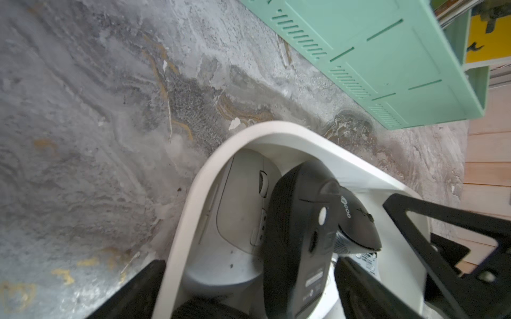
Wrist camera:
From fingertips to the black mouse near 298,234, what's the distance?
Distance from the claw tips to the black mouse near 298,234 is estimated at 2.9 centimetres.
